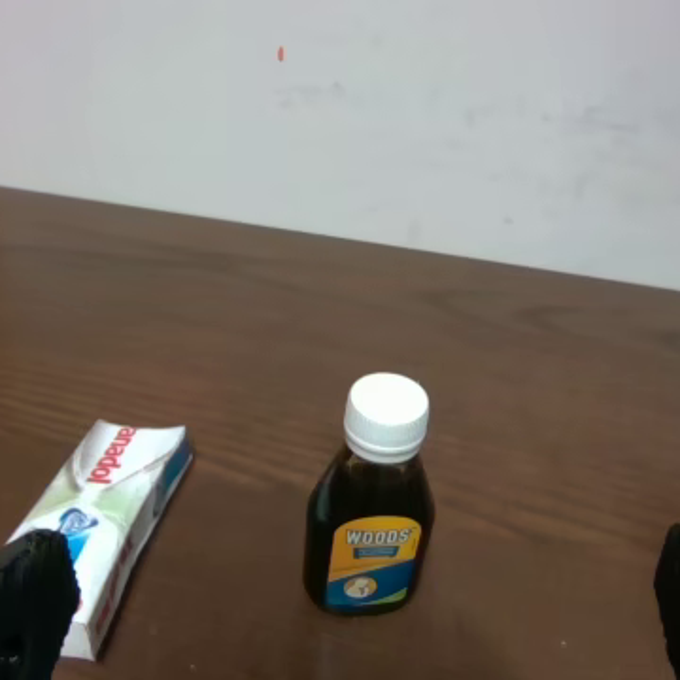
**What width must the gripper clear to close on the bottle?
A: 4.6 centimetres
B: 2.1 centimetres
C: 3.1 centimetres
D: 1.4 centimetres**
A: 4.6 centimetres

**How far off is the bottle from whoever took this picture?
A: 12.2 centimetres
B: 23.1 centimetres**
B: 23.1 centimetres

